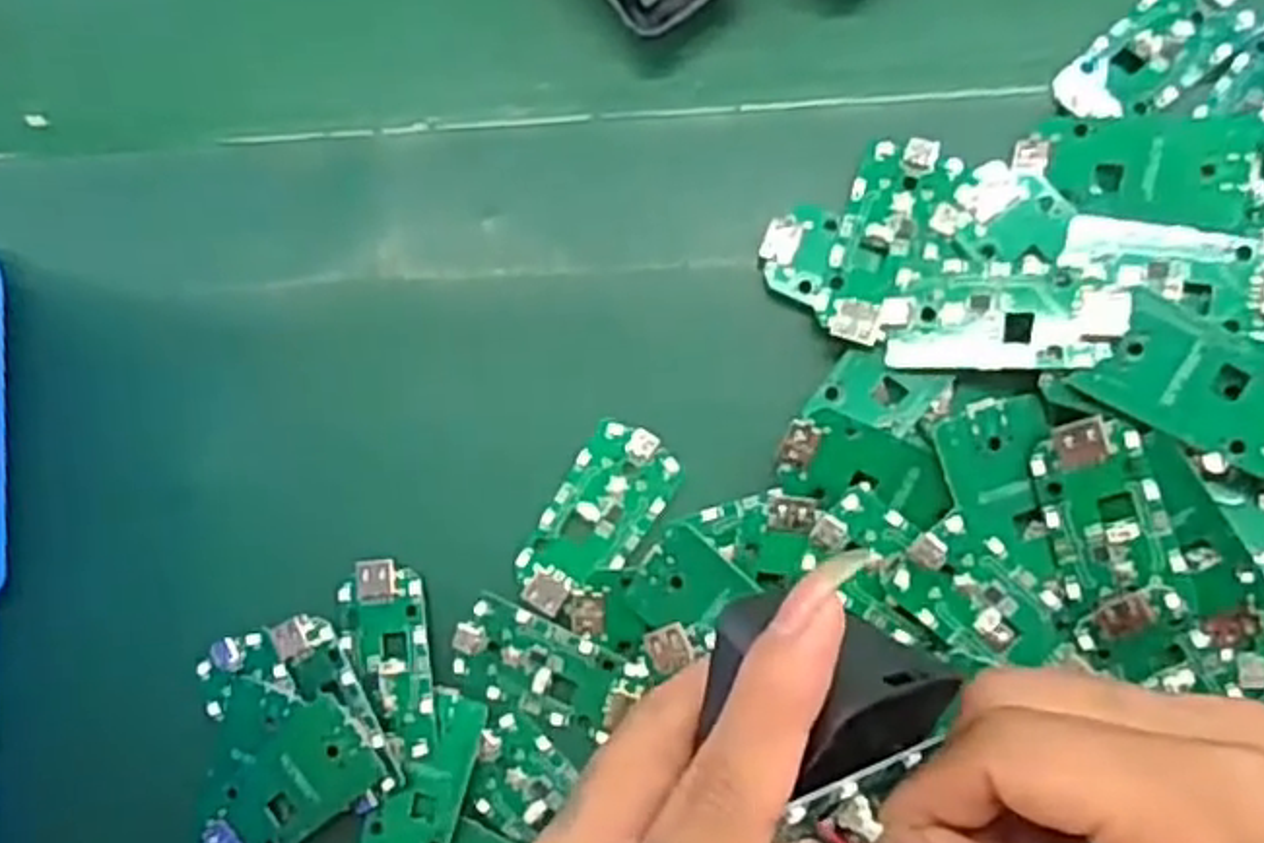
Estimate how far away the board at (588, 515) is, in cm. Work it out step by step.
Endpoints: (650, 431), (546, 618)
Physical size ≈ 6.7 cm
Size in pixels = √((650 - 546)² + (618 - 431)²) = 214 px
Focal length ≈ 1120 px
Depth = focal length · physical size / size in pixels = 1120 · 6.7 / 214 = 35.1 cm
